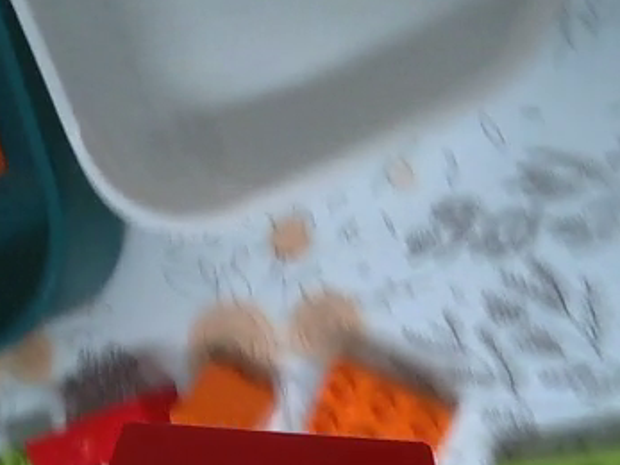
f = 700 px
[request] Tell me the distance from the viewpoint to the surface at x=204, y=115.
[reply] Approx. 28.7 centimeters
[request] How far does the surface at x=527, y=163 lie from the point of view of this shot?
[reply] Approx. 25.6 centimeters
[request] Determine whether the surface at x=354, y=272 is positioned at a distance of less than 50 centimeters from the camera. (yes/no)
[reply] Yes
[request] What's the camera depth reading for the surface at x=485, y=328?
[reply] Approx. 25.9 centimeters
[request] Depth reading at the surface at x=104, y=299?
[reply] Approx. 30.4 centimeters
